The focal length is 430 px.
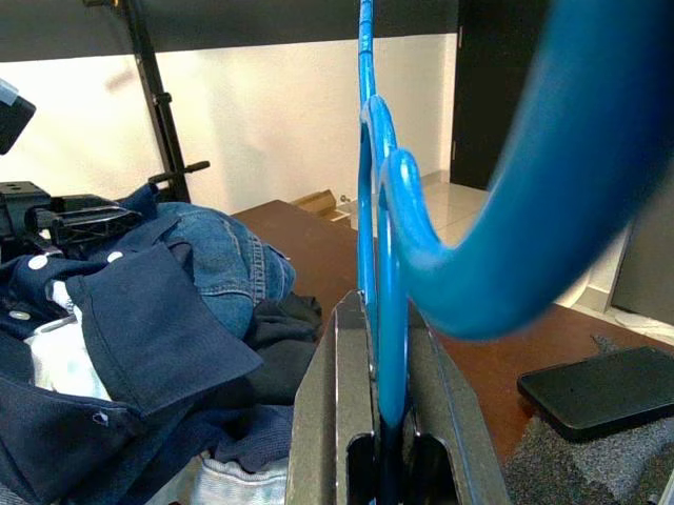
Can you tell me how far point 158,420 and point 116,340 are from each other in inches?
1.55

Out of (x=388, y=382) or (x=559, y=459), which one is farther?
(x=559, y=459)

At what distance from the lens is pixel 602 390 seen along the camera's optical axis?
1.029ft

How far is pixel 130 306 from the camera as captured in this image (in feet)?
0.651

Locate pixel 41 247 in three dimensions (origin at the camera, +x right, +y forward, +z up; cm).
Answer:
(-17.5, 25.2, 0.0)

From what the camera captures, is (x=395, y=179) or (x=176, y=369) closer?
(x=395, y=179)

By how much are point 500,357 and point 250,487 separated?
0.256 meters

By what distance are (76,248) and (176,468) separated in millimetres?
145

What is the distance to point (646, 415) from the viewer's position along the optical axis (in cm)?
29.6

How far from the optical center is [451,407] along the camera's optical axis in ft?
0.224

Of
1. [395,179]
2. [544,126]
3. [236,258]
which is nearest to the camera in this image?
[544,126]

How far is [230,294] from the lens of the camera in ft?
0.789

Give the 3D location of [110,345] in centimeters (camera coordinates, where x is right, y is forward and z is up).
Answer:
(-9.9, 18.6, -4.3)

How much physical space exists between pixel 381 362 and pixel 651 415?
1.082ft

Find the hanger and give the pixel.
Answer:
(380, 263)

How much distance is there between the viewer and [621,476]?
261 mm

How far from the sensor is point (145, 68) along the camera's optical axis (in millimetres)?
985

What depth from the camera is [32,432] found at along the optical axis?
15.4 centimetres
